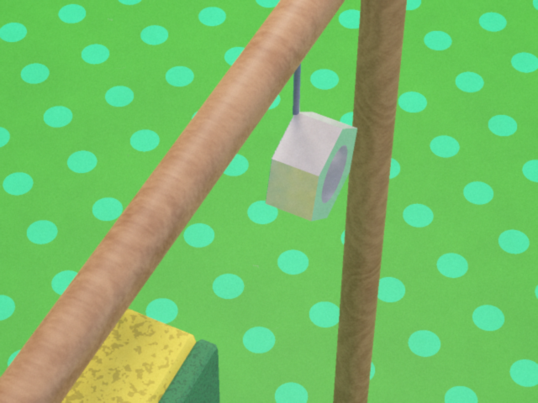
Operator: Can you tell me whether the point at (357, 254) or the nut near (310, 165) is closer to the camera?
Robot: The nut near (310, 165).
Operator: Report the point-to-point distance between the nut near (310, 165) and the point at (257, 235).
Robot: 532 mm.
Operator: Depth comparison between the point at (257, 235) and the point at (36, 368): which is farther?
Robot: The point at (257, 235).
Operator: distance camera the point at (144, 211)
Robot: 448 mm.
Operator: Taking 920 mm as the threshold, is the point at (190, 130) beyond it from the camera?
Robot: No.
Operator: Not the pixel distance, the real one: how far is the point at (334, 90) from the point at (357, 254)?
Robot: 468 mm.
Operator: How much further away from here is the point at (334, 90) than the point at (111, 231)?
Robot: 698 mm.
